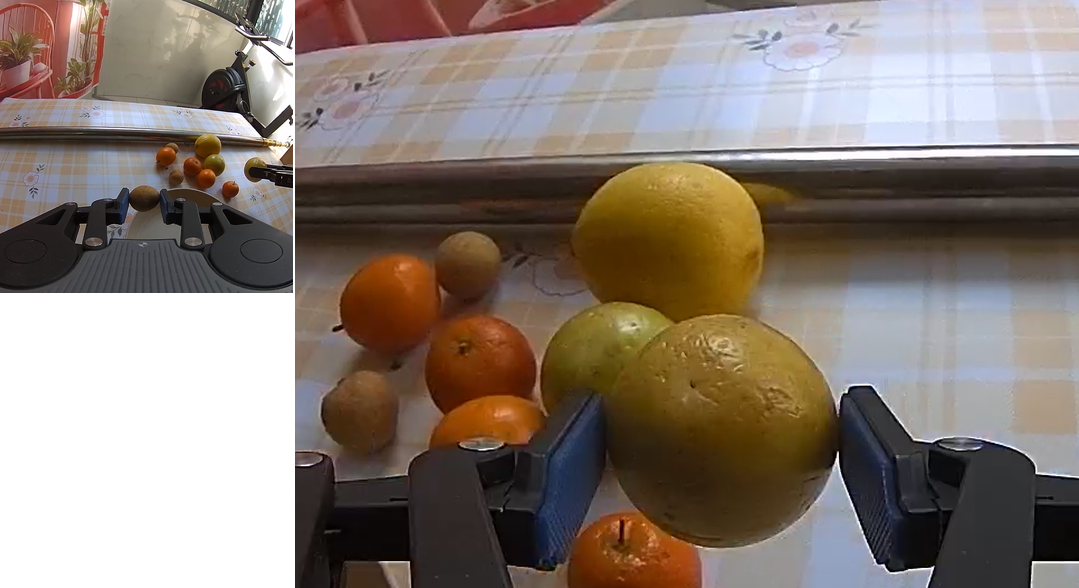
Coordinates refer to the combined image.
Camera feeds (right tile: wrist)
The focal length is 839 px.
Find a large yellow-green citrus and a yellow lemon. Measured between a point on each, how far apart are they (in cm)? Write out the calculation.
Large yellow-green citrus: at (722, 430), depth ≈ 12.3 cm
Yellow lemon: at (670, 237), depth ≈ 25.8 cm
Difference in the image plane ≈ 3.0 cm
Depth difference = 25.8 − 12.3 = 13.5 cm
Straight-line distance = √(difference in the image plane² + depth difference²) = √(3.0² + 13.5²) = 13.8 cm
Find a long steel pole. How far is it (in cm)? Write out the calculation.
Location: (984, 183)
Opposite edges: (799, 149), (799, 223)
Apparent size = 223 − 149 = 74 px
Actual size ≈ 2.6 cm
Distance = focal length × actual size / apparent size = 839 × 2.6 / 74 = 29.5 cm
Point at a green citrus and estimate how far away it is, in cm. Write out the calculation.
Location: (599, 352)
Opposite edges: (542, 403), (637, 304)
Apparent size = √((637 − 542)² + (403 − 304)²) = 137 px
Actual size ≈ 4.1 cm
Distance = focal length × actual size / apparent size = 839 × 4.1 / 137 = 25.1 cm
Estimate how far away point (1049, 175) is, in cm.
27.3
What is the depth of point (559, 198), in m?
0.33
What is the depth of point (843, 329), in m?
0.28
